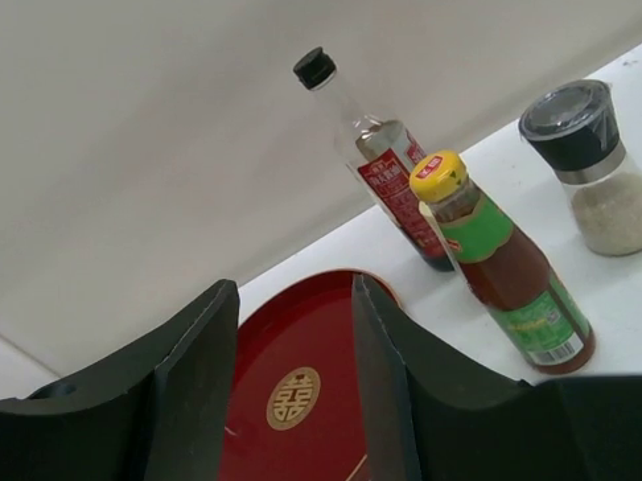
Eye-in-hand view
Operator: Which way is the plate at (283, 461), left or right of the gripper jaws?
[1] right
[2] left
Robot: 2
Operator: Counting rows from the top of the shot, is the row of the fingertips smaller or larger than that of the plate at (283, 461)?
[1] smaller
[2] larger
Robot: 1
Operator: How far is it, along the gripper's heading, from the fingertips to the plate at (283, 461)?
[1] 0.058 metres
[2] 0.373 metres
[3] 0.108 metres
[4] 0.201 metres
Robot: 1
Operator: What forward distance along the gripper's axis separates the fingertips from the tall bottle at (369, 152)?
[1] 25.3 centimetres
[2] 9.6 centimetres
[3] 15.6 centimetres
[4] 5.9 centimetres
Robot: 1
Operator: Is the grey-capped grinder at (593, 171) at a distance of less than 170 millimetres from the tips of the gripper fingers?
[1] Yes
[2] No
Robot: 2
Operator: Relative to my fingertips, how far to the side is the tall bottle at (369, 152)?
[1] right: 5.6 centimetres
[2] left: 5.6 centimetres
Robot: 1
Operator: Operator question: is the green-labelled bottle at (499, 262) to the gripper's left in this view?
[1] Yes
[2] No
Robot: 2
